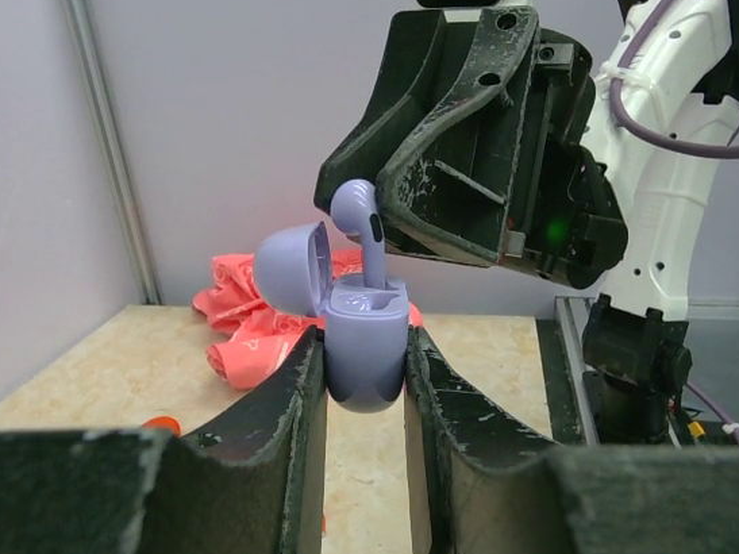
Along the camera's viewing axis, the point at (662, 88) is 36.4 centimeters out.
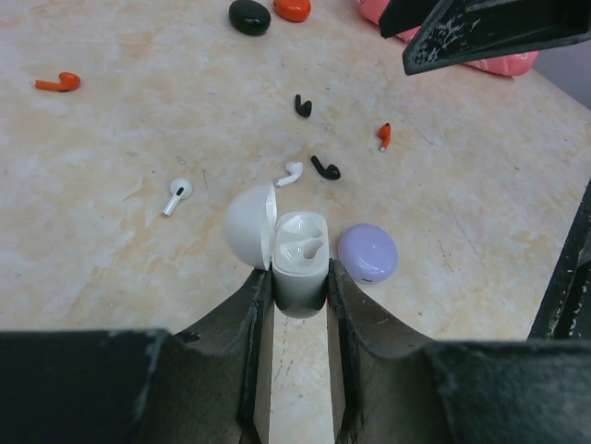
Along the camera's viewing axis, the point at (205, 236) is 26.9 centimeters out.
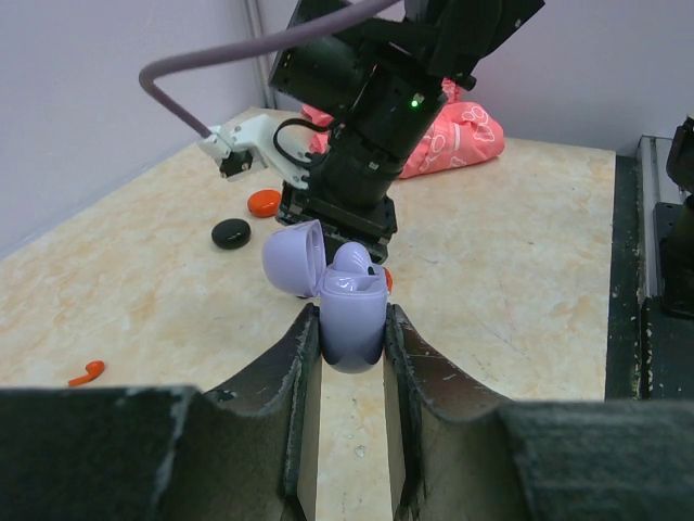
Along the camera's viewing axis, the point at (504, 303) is 42.9 centimeters out.
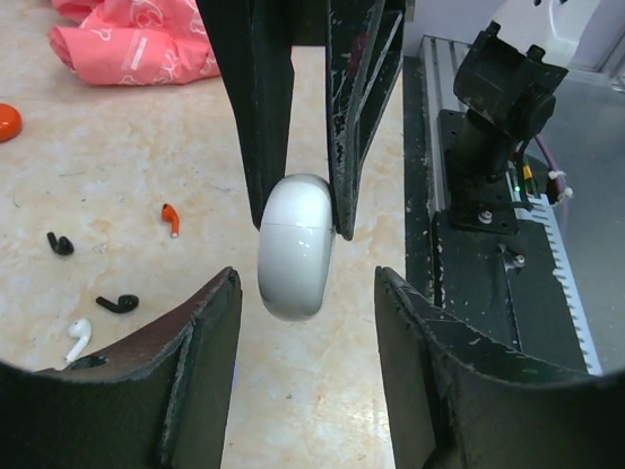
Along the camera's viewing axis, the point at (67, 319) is 33.2 centimeters out.
